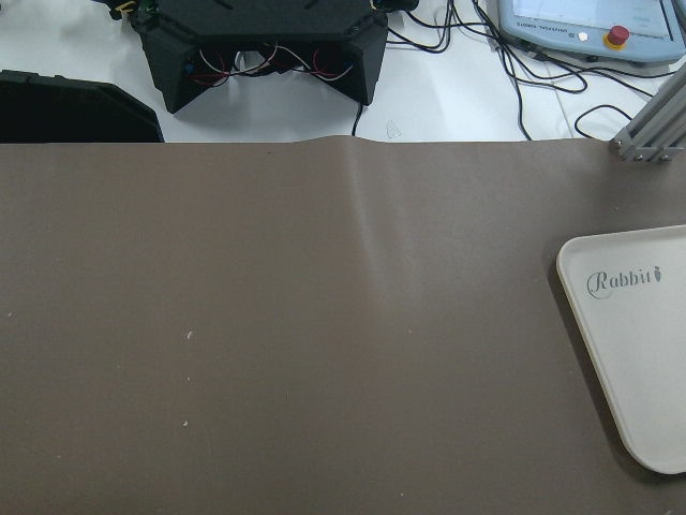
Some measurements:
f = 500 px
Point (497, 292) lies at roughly 0.47 m from the camera.
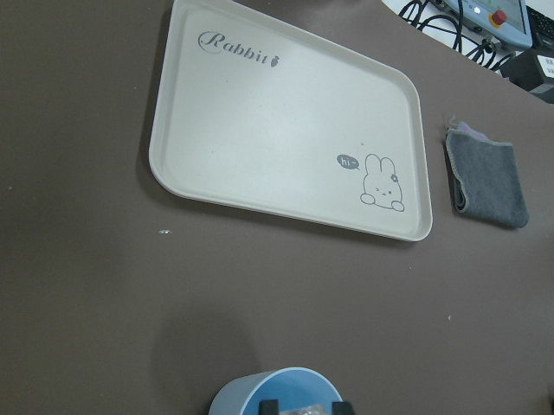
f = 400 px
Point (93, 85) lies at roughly 0.33 m from the camera.
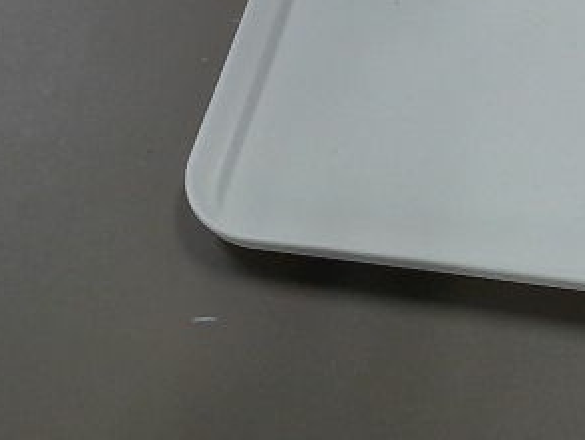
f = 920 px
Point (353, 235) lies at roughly 0.35 m from the camera.
